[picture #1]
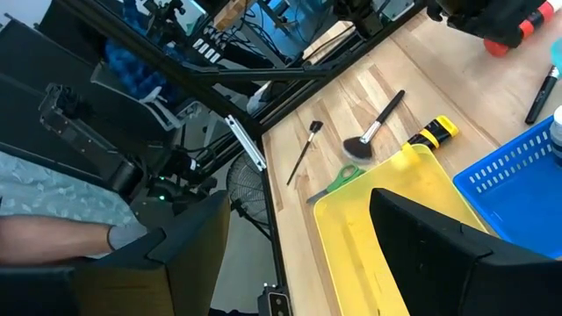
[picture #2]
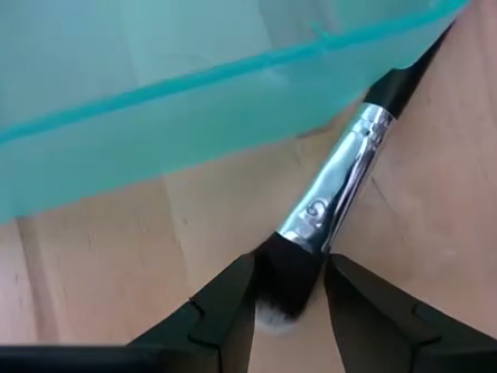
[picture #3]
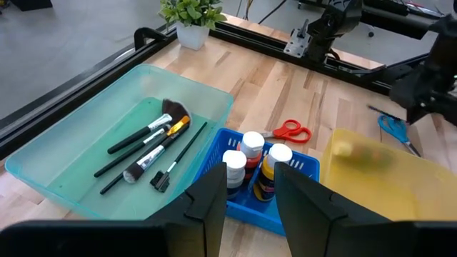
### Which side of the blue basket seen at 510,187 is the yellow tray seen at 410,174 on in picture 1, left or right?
Left.

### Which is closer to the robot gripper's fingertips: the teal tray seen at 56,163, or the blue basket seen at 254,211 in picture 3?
The blue basket.

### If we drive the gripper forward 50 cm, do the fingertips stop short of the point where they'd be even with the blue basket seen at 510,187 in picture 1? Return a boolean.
False

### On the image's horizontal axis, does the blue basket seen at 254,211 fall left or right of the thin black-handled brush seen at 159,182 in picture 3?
Right.

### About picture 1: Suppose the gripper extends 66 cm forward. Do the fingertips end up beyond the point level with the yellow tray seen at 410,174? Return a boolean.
True

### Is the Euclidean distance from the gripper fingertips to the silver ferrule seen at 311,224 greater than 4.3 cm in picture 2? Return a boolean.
False

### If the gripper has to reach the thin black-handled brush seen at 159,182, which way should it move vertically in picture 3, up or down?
Down.

